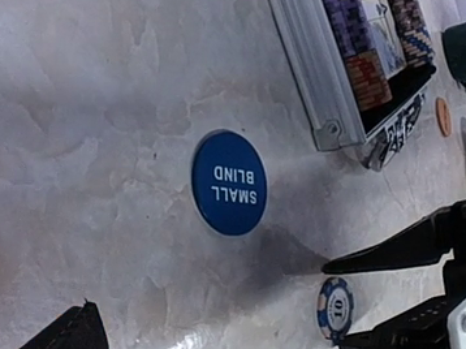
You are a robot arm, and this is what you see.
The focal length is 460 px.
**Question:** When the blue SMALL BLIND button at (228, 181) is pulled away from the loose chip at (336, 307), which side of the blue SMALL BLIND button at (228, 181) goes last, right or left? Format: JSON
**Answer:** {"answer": "right"}

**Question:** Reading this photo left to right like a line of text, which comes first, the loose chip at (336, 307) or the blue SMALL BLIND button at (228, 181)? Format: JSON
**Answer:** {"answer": "the blue SMALL BLIND button"}

